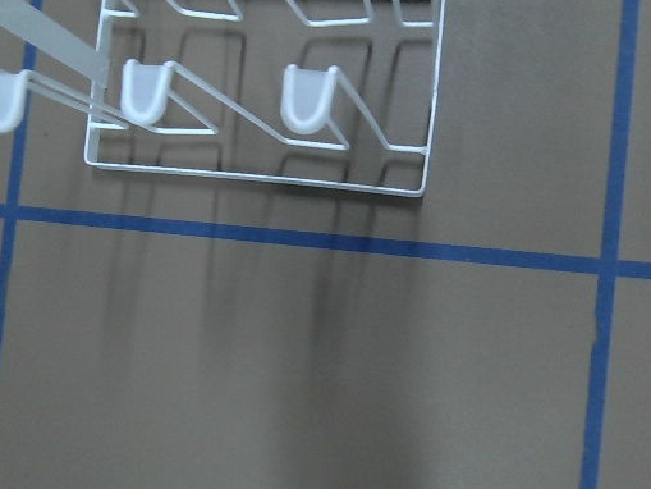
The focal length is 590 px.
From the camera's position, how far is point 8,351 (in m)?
0.414

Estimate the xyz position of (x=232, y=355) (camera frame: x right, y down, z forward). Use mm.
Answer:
(-62, 73, 388)

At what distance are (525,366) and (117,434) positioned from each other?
10.66 inches

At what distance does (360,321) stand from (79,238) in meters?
0.203

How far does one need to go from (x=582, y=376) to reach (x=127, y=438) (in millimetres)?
295

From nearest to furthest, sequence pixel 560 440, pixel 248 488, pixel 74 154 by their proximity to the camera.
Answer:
pixel 560 440, pixel 248 488, pixel 74 154

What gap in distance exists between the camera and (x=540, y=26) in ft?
1.215

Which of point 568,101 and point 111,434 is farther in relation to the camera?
point 111,434

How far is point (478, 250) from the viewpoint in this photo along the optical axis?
36.7cm

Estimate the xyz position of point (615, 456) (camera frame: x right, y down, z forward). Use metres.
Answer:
(0.171, 0.125, 0.347)

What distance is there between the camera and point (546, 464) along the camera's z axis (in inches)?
13.89

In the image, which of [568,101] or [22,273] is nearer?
[568,101]

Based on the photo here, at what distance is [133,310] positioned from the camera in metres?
0.401

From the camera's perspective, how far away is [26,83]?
0.821ft

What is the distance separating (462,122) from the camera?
374mm

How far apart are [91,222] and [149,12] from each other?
0.150m

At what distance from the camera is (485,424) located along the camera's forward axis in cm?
36.0

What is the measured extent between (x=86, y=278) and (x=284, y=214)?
0.481 ft

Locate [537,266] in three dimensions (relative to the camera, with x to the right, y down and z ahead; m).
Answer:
(0.129, 0.014, 0.361)

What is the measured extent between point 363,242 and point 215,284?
0.103m

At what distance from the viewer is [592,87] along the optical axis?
0.363 metres

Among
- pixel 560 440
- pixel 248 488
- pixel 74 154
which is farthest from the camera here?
pixel 74 154

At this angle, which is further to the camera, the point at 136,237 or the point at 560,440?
the point at 136,237
